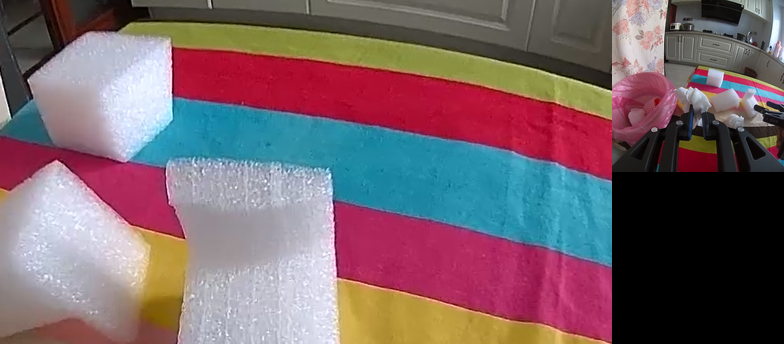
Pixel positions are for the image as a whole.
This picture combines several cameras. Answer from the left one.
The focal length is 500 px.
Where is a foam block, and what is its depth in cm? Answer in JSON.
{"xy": [106, 95], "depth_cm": 24.5}
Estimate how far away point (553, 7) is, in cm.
121.1
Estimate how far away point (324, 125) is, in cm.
27.9
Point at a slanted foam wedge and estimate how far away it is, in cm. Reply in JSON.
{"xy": [39, 257], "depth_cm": 16.1}
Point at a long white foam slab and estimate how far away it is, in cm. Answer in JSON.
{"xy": [256, 318], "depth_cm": 15.6}
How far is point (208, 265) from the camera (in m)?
0.170
